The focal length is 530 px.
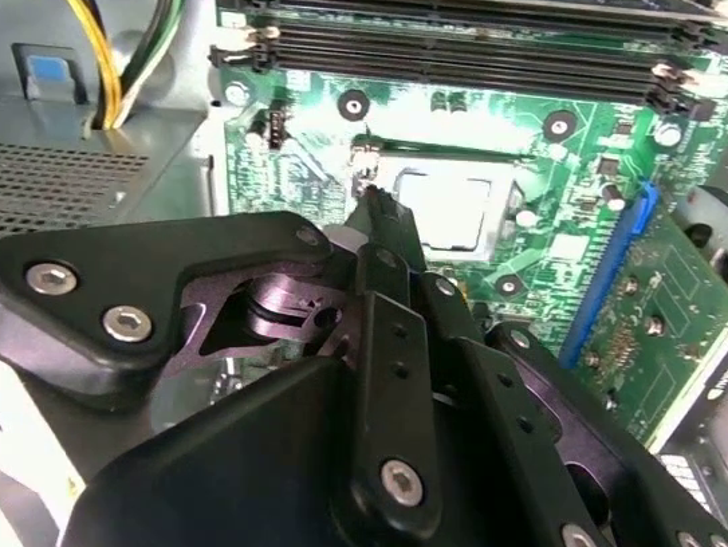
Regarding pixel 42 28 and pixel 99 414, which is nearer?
pixel 99 414

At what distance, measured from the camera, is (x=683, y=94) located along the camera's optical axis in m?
0.171

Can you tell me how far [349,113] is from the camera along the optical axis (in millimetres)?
196

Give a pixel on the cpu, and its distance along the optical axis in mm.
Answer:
(447,207), 212 mm

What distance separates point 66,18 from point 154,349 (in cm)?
17.9

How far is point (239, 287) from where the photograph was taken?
0.373ft

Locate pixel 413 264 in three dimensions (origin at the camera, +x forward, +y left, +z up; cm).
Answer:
(14.0, -1.3, 0.2)

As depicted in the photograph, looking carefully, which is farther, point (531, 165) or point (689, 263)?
point (531, 165)

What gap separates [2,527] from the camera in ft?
0.353

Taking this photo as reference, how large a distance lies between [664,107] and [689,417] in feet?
0.337

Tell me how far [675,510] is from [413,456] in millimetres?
52

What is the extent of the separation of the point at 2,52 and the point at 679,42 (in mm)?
243

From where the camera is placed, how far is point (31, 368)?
6.8 centimetres

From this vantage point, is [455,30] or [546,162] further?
[546,162]

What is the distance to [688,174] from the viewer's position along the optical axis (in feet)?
0.666

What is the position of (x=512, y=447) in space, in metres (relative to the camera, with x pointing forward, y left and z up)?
(0.081, -0.022, -0.026)

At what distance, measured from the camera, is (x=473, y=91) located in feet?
0.618

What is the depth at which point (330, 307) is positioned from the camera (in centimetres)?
11.8
